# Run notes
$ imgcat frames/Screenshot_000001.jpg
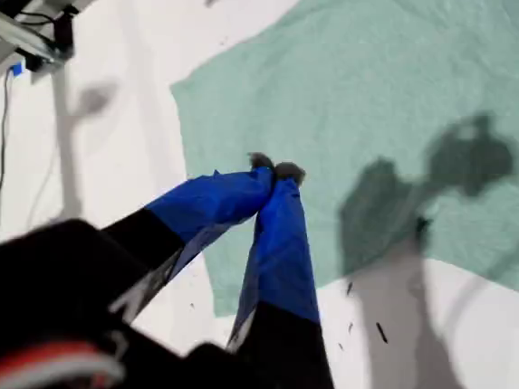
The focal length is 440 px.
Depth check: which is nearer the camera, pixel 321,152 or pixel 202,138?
Pixel 321,152 is closest.
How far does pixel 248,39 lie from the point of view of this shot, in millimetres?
Pixel 248,39 sits about 454 mm away.
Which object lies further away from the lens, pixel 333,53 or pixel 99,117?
That's pixel 99,117.
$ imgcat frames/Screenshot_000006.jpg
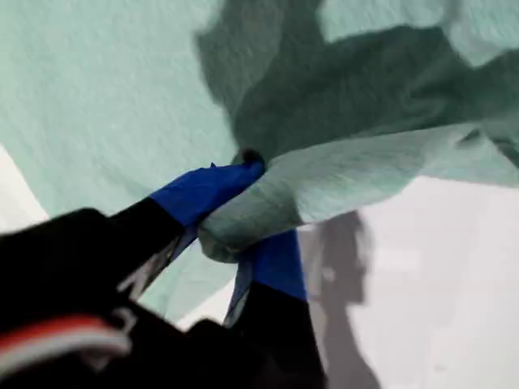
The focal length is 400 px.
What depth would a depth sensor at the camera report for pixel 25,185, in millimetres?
About 328 mm.
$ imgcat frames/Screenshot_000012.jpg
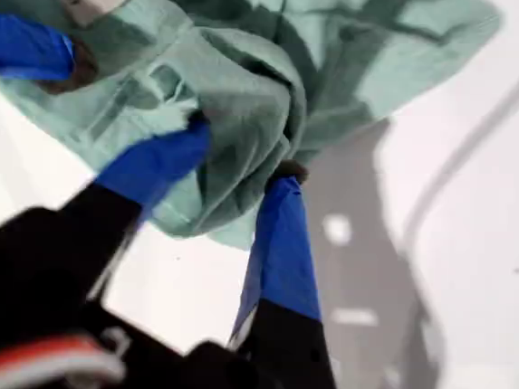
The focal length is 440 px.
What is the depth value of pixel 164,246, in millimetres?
About 319 mm from the camera.
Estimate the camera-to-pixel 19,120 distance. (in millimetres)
Close to 337 mm.
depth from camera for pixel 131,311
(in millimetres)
347 mm, roughly.
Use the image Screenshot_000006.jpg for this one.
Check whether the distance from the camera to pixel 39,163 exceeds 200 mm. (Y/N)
Y
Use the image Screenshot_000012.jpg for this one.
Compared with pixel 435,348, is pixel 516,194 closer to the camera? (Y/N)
Y
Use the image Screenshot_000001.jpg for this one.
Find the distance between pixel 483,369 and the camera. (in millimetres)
The depth is 332 mm.
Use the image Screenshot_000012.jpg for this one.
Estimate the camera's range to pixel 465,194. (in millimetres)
The camera is 234 mm from pixel 465,194.
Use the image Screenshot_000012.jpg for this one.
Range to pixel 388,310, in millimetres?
I'd say 268 mm.
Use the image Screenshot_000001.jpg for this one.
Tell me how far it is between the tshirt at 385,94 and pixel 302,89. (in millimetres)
Approximately 77 mm.
